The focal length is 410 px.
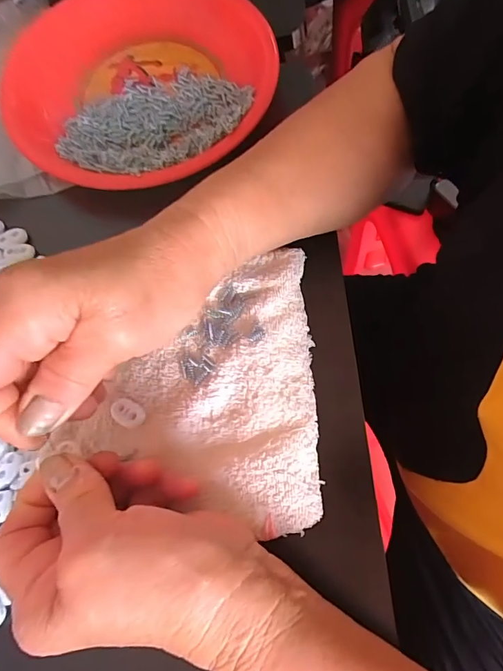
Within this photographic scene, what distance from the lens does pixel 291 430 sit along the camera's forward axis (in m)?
0.240

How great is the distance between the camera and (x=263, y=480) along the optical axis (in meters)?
0.229

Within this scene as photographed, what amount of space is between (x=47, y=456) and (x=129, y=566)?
0.078m

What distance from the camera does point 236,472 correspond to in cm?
23.5

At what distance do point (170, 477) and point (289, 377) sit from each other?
0.088 metres

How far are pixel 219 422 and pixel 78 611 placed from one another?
0.115 m

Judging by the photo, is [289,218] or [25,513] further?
[289,218]

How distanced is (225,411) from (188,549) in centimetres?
9.6

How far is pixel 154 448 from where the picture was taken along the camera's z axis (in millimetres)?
258

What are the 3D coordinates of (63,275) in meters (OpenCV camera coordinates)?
(-0.072, -0.023, 0.183)

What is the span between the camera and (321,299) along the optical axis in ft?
1.882

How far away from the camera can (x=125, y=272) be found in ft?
0.633

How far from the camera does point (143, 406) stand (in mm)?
276

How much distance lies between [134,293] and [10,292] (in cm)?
4.4

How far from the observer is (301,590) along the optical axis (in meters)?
0.184

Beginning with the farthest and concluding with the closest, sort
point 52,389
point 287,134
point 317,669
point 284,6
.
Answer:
point 284,6
point 287,134
point 52,389
point 317,669

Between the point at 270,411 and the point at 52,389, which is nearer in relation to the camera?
the point at 52,389

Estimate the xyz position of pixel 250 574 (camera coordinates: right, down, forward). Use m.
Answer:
(0.001, 0.102, 0.173)

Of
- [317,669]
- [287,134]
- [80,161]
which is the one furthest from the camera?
[80,161]

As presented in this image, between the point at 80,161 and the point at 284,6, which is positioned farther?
the point at 284,6

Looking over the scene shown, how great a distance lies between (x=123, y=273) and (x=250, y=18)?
1.063ft

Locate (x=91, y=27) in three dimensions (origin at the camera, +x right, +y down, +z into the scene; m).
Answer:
(-0.141, -0.285, 0.435)

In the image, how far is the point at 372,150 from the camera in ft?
0.883
